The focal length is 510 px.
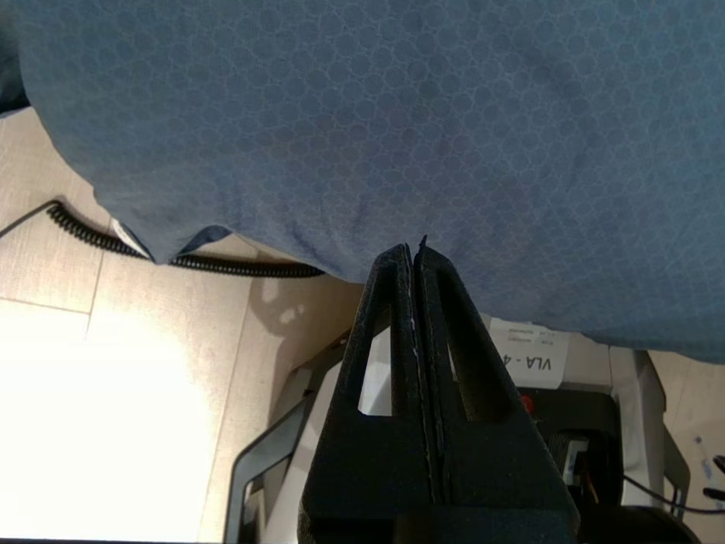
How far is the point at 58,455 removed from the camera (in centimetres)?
67.1

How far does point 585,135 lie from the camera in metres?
0.189

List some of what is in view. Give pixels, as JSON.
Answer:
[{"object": "coiled cable", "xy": [189, 261]}]

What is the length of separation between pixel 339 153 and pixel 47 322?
60.4 centimetres

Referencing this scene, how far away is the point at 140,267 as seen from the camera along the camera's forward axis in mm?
654

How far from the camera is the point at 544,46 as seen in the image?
17.2 cm

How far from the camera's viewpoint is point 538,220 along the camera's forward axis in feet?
0.687

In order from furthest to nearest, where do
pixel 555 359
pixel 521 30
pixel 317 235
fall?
1. pixel 555 359
2. pixel 317 235
3. pixel 521 30

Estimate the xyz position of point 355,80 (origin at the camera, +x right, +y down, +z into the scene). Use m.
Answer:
(-0.002, -0.064, 0.173)

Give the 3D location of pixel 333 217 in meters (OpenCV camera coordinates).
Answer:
(-0.013, -0.023, 0.217)

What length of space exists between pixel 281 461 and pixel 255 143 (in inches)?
16.98

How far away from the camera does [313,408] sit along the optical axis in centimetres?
51.2

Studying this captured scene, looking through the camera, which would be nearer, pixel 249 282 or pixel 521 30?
pixel 521 30

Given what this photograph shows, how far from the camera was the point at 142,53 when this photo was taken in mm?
168

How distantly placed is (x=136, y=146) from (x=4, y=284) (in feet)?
1.817

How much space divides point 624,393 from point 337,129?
531 mm

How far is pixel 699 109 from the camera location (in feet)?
0.619

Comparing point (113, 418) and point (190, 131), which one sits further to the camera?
point (113, 418)
